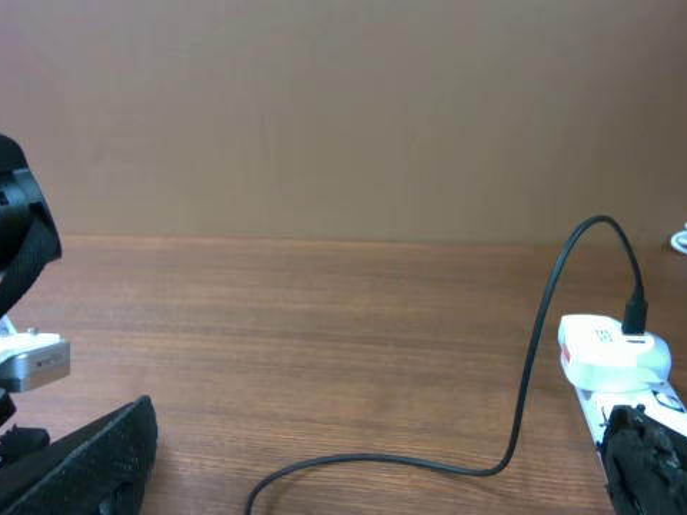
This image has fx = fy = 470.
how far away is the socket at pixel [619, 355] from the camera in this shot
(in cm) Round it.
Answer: 31
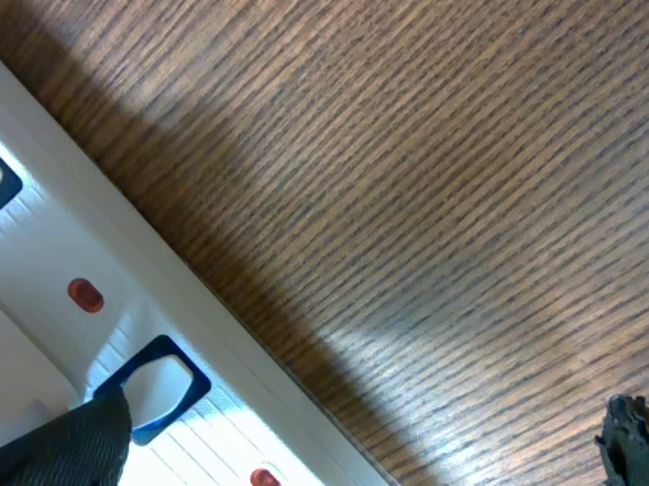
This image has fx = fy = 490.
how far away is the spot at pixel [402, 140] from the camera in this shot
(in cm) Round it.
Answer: 10
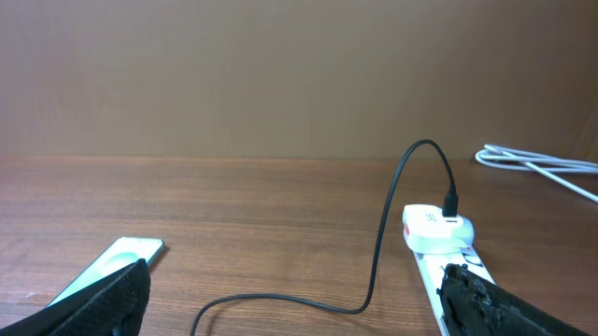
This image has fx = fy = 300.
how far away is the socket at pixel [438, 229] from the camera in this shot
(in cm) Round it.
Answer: 32
